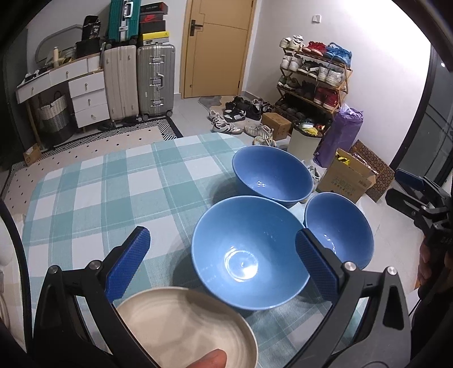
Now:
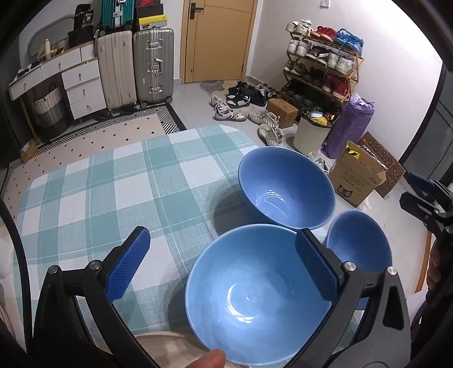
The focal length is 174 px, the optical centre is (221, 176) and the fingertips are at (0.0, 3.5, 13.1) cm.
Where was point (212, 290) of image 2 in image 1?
[211, 254]
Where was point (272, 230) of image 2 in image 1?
[260, 202]
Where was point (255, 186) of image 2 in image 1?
[247, 176]
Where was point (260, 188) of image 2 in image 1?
[251, 179]
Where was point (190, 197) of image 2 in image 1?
[193, 187]
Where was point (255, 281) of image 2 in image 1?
[248, 249]
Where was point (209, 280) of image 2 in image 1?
[207, 246]
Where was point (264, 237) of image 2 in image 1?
[254, 208]
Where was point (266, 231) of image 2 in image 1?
[255, 203]
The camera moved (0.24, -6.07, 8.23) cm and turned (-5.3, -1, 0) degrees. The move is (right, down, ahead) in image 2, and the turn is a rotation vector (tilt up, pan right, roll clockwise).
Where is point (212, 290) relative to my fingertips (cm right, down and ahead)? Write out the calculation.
Match in image 1: (211, 254)
Lens distortion: too large to triangulate
Depth by eye: about 21.4 cm
Right of the camera: about -1.2 cm
Down from the camera: about 16.6 cm
From the fingertips = (right, down, depth) - fingertips = (-1.2, 16.6, 21.4) - (0.0, 3.5, 13.1) = (-1.2, 13.1, 8.3) cm
Between the fingers? no
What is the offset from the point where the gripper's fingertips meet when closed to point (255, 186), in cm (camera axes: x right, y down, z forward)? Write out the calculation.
Match in image 1: (247, 176)
Lens distortion: small
Corrected for the turn = (247, 176) rotated by (5.3, 1, 0) degrees = (250, 160)
Disparity in y = 160 - 186 = -26 px
Pixels from centre = 160 - 176 = -16 px
Depth = (focal length * move down - pixels from centre * move ahead) / disparity = (174 * (-6.07) - (-16) * 8.23) / (-26) = (-1056.18 - (-131.68)) / (-26) = -924.5 / (-26) = 35.6 cm
Right of the camera: about 7.2 cm
Down from the camera: about 2.0 cm
From the fingertips = (right, down, depth) - fingertips = (7.2, 2.0, 35.6) - (0.0, 3.5, 13.1) = (7.2, -1.5, 22.5) cm
Between the fingers? no
